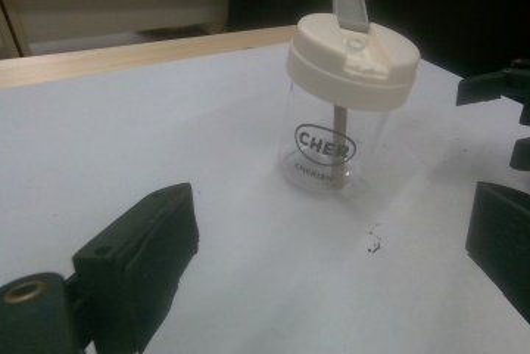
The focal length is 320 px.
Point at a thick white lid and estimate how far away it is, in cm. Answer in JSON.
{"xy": [351, 67], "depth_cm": 17.0}
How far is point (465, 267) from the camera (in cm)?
22.8
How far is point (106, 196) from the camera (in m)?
0.21
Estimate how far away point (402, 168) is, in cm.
30.3
